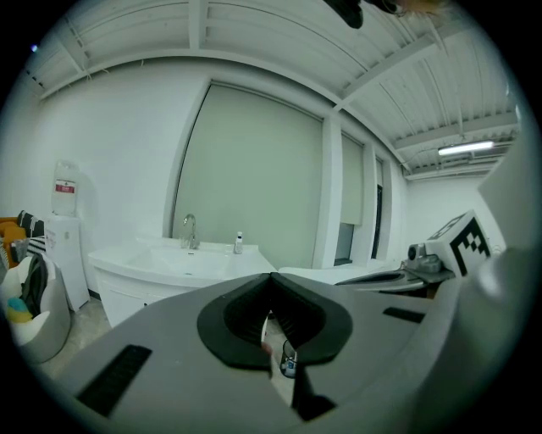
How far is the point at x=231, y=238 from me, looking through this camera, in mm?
1116 millimeters.

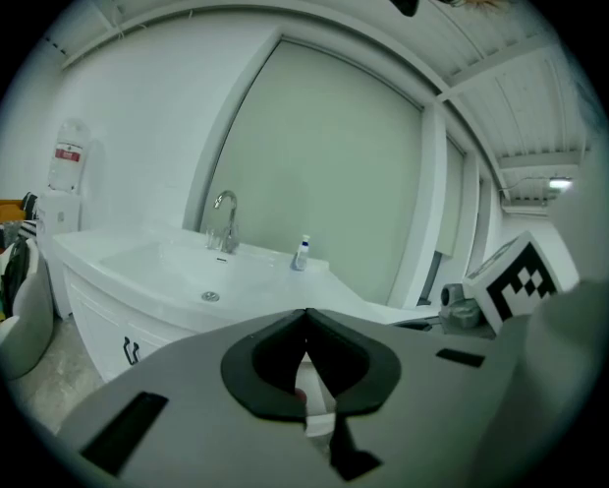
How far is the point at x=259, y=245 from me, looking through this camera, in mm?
828 millimeters.

